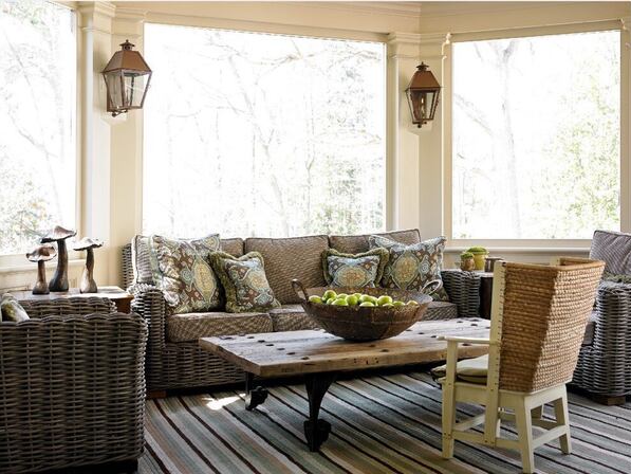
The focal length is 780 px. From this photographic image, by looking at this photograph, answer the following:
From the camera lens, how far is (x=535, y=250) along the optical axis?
598 cm

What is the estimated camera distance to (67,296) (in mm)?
4255

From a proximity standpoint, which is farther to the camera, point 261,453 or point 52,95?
point 52,95

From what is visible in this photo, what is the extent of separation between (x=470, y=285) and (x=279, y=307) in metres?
1.32

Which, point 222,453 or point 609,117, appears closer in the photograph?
point 222,453

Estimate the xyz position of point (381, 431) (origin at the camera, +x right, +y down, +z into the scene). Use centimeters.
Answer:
(32, 95, 382)

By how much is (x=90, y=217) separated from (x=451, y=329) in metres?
2.52

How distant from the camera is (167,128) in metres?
5.59

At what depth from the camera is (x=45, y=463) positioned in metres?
3.04

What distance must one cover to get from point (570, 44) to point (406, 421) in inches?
137

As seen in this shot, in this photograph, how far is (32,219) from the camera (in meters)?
4.91

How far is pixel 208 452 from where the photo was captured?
11.4 feet

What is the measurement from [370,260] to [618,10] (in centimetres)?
266

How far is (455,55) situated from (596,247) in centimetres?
195

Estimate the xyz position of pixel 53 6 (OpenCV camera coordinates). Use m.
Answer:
(-1.69, -1.49, 5.05)

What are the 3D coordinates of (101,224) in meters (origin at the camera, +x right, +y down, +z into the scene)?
(-1.42, -0.08, 5.20)

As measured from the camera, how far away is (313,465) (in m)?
3.31

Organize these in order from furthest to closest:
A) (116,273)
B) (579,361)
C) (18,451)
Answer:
1. (116,273)
2. (579,361)
3. (18,451)

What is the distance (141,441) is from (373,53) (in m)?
3.95

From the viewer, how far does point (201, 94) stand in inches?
225

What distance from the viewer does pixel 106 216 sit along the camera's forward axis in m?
5.24

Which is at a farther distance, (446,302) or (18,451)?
(446,302)

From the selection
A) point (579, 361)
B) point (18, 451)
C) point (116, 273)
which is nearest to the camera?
point (18, 451)
